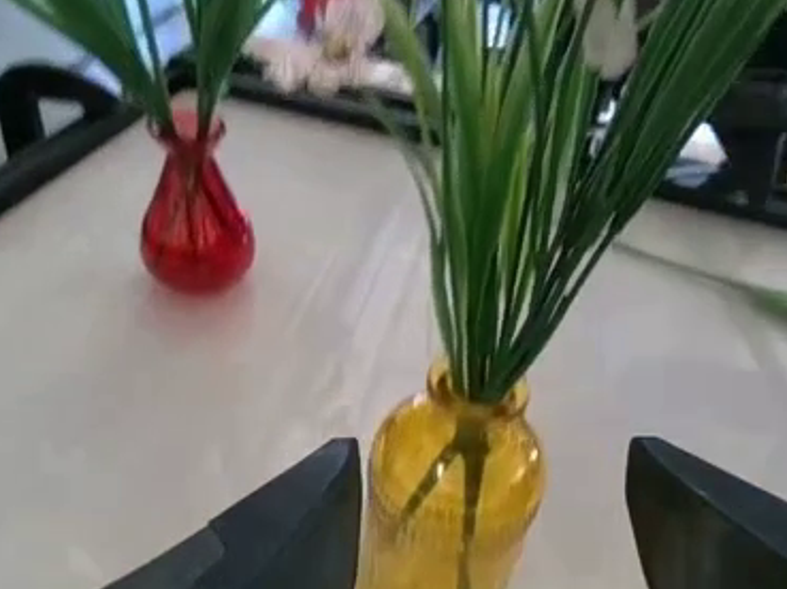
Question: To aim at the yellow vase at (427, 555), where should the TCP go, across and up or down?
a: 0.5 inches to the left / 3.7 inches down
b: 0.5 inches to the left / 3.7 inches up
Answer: a: 0.5 inches to the left / 3.7 inches down

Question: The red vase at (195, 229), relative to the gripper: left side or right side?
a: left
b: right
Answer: a: left

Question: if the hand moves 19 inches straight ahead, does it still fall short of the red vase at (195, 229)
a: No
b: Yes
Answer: a: No

